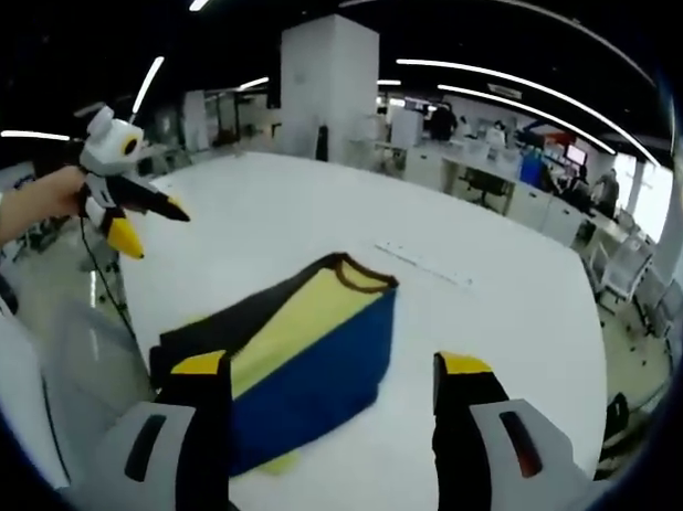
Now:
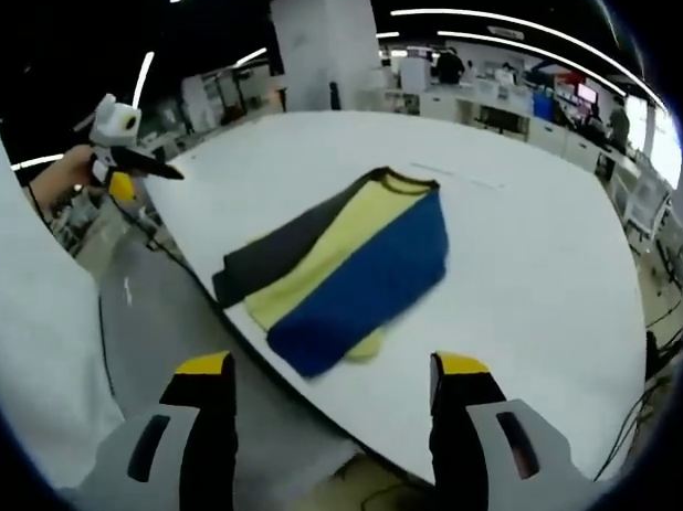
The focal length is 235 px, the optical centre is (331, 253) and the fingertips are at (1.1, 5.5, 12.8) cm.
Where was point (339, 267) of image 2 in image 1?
[272, 374]
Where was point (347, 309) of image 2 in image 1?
[273, 422]
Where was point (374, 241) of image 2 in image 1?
[314, 347]
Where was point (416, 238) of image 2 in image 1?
[357, 351]
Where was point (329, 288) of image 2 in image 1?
[258, 395]
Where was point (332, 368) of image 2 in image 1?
[251, 473]
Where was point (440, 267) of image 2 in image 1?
[373, 393]
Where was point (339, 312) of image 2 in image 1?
[264, 424]
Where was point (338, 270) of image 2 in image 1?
[270, 377]
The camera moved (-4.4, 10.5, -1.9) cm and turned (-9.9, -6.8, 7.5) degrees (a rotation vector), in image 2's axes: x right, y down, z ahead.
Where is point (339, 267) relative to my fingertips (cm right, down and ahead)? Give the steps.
Match in image 1: (272, 374)
Lens distortion: too large to triangulate
Depth by eye ≈ 33.1 cm
Right of the camera = (x - centre x) * depth / focal length = (339 - 331) * 33.1 / 235 = 1.1 cm
Down from the camera = (y - centre y) * depth / focal length = (267 - 253) * 33.1 / 235 = 2.0 cm
Offset = (right, down, depth) - fingertips = (1.1, 2.0, 33.1) - (1.1, 5.5, 12.8) = (0.0, -3.5, 20.3) cm
Between the fingers? no
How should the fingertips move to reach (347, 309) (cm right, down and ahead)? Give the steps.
Match in image 1: (273, 422)
Lens distortion: too large to triangulate
Depth by eye ≈ 27.2 cm
Right of the camera ≈ 1.9 cm
Down from the camera ≈ 6.7 cm
Offset = (right, down, depth) - fingertips = (1.9, 6.7, 27.2) - (1.1, 5.5, 12.8) = (0.8, 1.2, 14.4) cm
Between the fingers? no
